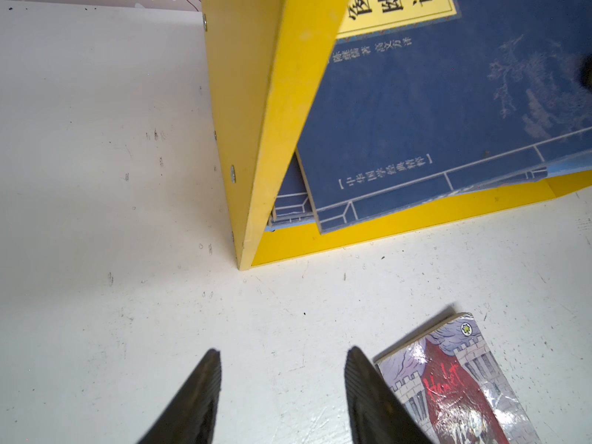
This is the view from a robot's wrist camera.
At what distance from the camera does the point at [320, 322] appear? Measure in centimeters.
27.7
What's the camera's distance to the point at [296, 355]? Measure in centimeters.
26.1
How distant is the point at [121, 222] from the point at [313, 191]? Measure in centimeters.
24.1
Between the point at [16, 25] and the point at [486, 61], which is at greater depth?
point at [16, 25]
